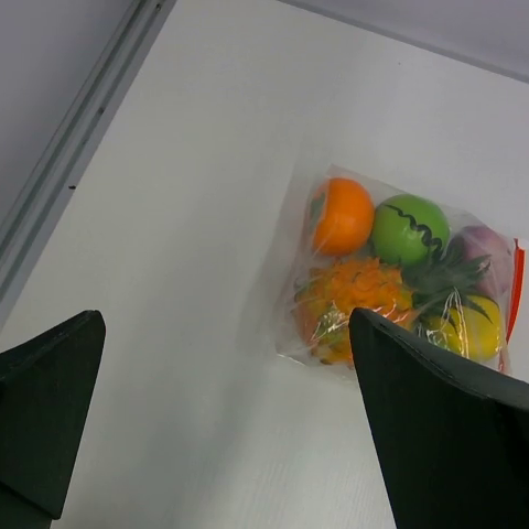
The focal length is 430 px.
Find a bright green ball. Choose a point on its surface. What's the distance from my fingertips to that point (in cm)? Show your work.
Where the fingertips would meet: at (225, 320), depth ≈ 14.9 cm
Bright green ball: at (411, 228), depth ≈ 41.7 cm
Ahead = object depth − fingertip depth = 41.7 − 14.9 = 26.8 cm
Right of the fingertips ≈ 18.3 cm
Down from the fingertips ≈ -5.5 cm
Distance = √(ahead² + right² + down²) = √(26.8² + 18.3² + (-5.5)²) = 32.9 cm
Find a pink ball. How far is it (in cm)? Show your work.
Location: (483, 241)
Opposite edges: (478, 226), (504, 292)
Span in the image = √((504 − 478)² + (292 − 226)²) = 71 px
True span ≈ 7.3 cm
Distance from the camera = focal length × true span / span in the image = 430 × 7.3 / 71 = 44.2 cm
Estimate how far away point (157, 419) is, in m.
0.415
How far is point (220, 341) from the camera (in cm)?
44.5
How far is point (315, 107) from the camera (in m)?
0.555
